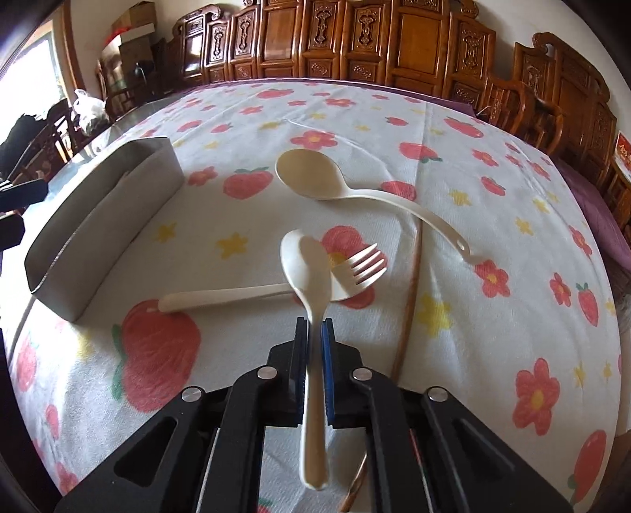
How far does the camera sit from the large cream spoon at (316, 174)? 0.193m
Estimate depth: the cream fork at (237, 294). 0.145m
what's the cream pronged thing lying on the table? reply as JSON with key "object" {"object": "fork"}
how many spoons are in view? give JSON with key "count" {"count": 2}
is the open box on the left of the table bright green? No, it's grey.
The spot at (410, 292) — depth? 0.145m
